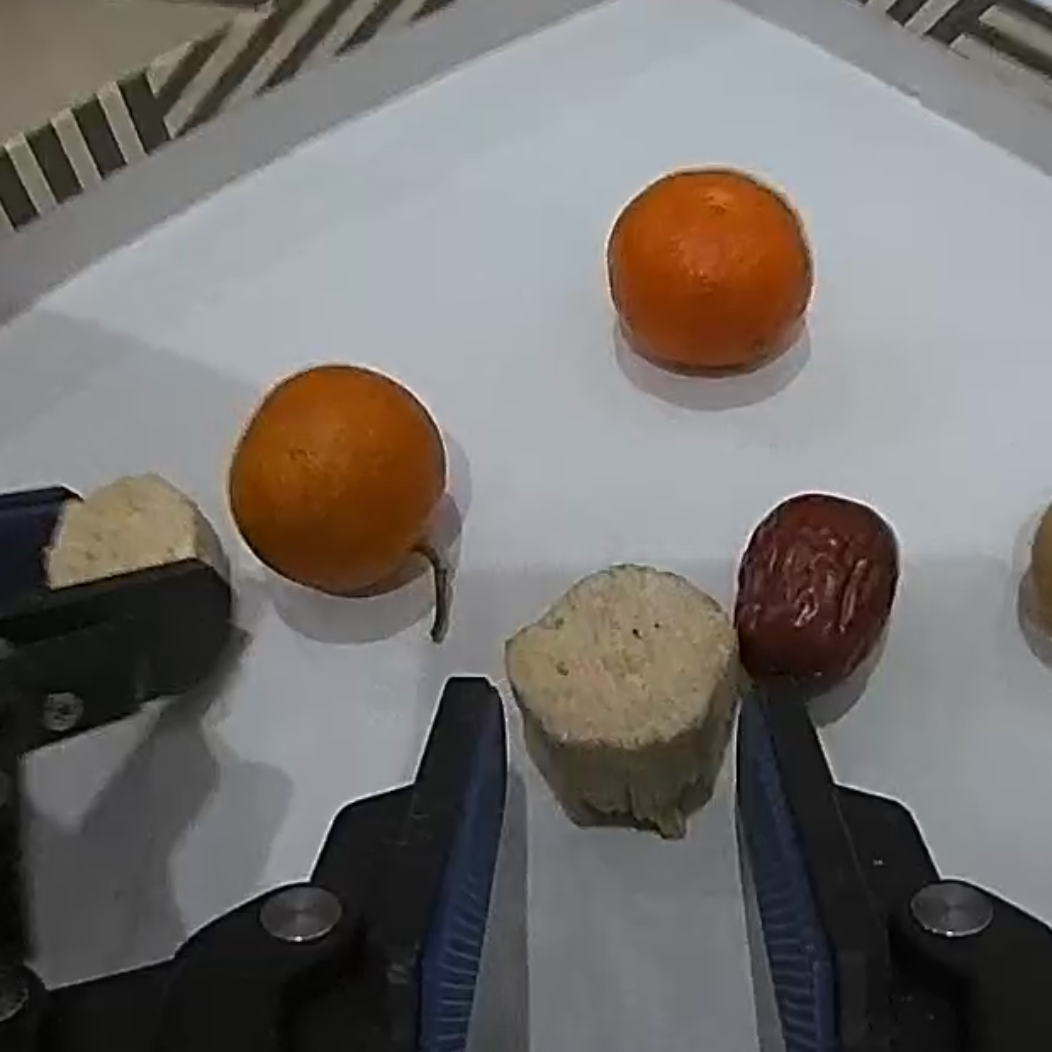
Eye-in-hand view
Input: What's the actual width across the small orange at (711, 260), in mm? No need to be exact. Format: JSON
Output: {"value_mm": 33}
